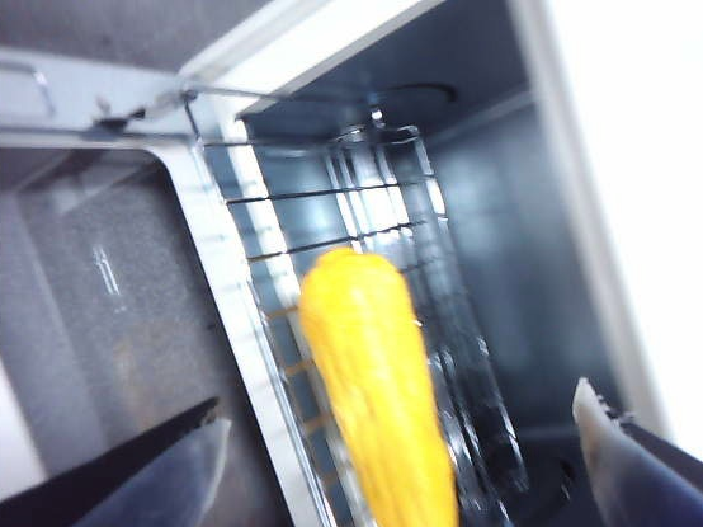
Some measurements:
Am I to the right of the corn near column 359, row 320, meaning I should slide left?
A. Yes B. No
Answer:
A. Yes
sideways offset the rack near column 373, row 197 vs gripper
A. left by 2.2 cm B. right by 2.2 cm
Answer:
A. left by 2.2 cm
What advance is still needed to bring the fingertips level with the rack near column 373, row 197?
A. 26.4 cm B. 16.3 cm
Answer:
A. 26.4 cm
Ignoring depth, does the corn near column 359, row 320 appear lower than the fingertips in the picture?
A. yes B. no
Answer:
B. no
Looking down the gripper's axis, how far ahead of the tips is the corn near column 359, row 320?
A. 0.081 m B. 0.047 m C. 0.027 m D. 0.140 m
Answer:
A. 0.081 m
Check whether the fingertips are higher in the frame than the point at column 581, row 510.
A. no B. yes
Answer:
B. yes
